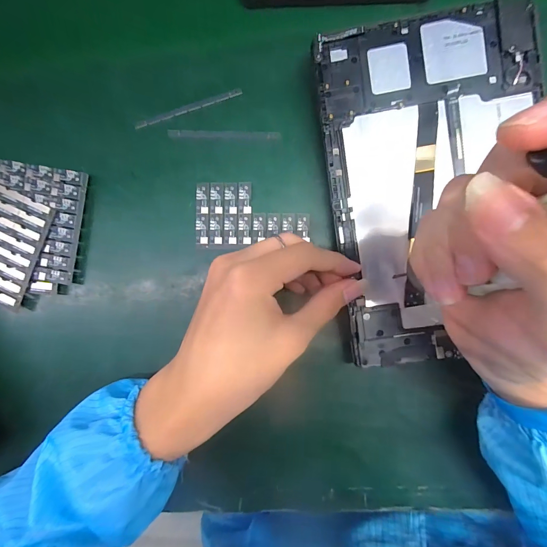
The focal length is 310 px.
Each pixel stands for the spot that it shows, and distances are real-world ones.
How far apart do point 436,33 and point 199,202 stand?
213mm

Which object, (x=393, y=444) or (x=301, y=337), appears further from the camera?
(x=393, y=444)

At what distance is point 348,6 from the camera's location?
269 mm

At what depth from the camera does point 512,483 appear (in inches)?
7.42

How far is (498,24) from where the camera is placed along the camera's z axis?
226 millimetres

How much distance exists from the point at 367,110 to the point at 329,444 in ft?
0.865

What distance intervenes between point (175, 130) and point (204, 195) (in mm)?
61

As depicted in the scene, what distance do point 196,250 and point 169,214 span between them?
38 millimetres

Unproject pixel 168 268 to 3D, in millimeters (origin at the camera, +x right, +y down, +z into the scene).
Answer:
(-90, -4, 271)

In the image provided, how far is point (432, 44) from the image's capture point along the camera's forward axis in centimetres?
23.2

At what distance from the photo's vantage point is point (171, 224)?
0.887 ft

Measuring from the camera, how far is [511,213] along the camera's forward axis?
3.85 inches

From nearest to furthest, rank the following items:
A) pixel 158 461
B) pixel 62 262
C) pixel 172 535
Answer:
pixel 158 461 → pixel 62 262 → pixel 172 535

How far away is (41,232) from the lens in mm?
271

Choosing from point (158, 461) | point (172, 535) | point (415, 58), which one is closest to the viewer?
point (158, 461)

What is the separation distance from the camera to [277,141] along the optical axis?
265mm

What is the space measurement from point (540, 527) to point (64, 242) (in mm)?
398

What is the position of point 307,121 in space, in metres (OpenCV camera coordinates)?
(0.028, -0.122, 0.259)

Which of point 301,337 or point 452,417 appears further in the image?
point 452,417

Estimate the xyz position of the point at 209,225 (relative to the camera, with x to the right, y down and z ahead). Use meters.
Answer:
(-0.054, -0.040, 0.267)

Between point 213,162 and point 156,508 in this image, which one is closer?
point 156,508

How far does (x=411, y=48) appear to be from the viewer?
234mm

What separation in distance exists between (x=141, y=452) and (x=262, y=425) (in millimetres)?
106
